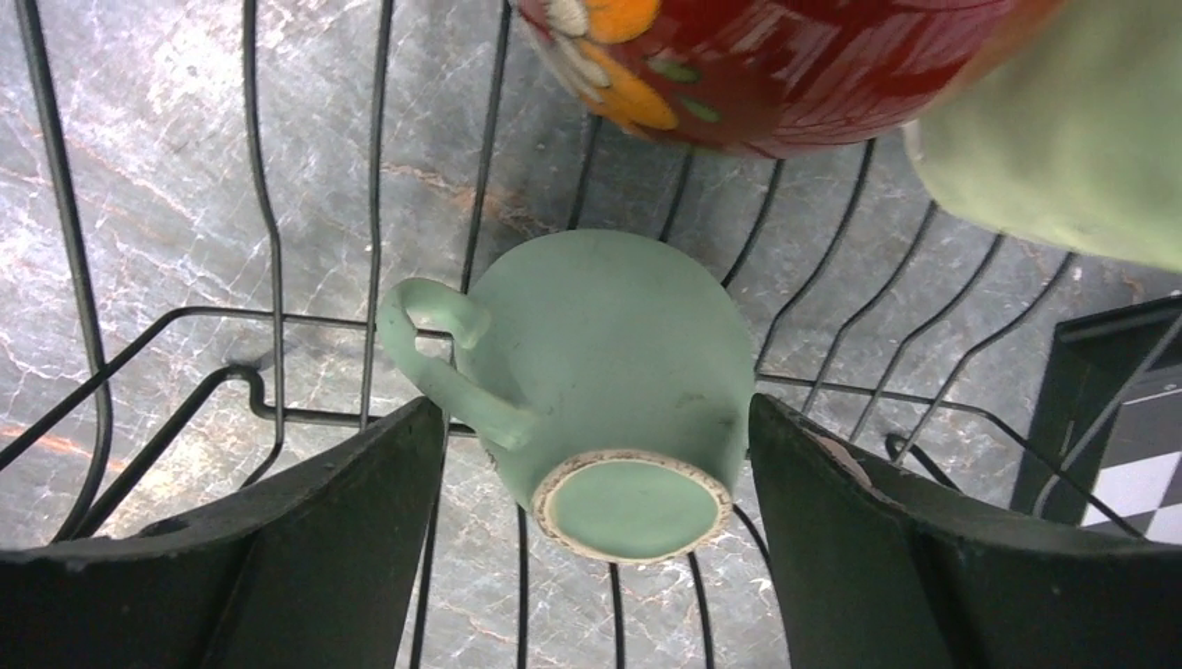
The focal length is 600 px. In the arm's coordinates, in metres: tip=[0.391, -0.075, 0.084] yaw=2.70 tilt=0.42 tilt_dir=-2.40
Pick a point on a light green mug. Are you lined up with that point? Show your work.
Light green mug: at (597, 386)
Where the gripper would land: (593, 411)
Offset right in the image ≈ -0.001 m
Offset up in the image ≈ 0.016 m
Image right, in the arm's axes = (cos(yaw), sin(yaw)) = (cos(2.70), sin(2.70)) = (-0.904, 0.427)
Image up, in the arm's axes = (-sin(yaw), cos(yaw)) = (-0.427, -0.904)
Move = offset right * image right + offset up * image up = -0.001 * (-0.904, 0.427) + 0.016 * (-0.427, -0.904) = (-0.006, -0.015) m
New position = tip + move = (0.391, -0.075) + (-0.006, -0.015) = (0.385, -0.090) m
Length of the move = sqrt((-0.006)^2 + (-0.015)^2) = 0.016 m
Lined up (within 0.02 m)? 0.016 < 0.02, so yes
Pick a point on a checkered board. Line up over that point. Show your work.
Checkered board: at (1139, 481)
Where the gripper would land: (593, 411)
Offset right in the image ≈ 0.242 m
Offset up in the image ≈ -0.090 m
Image right, in the arm's axes = (cos(yaw), sin(yaw)) = (cos(2.70), sin(2.70)) = (-0.904, 0.427)
Image up, in the arm's axes = (-sin(yaw), cos(yaw)) = (-0.427, -0.904)
Move = offset right * image right + offset up * image up = 0.242 * (-0.904, 0.427) + (-0.090) * (-0.427, -0.904) = (-0.180, 0.185) m
New position = tip + move = (0.391, -0.075) + (-0.180, 0.185) = (0.211, 0.110) m
Length of the move = sqrt((-0.180)^2 + 0.185^2) = 0.258 m
Lined up already (within 0.02 m)? 0.258 >= 0.02, so no
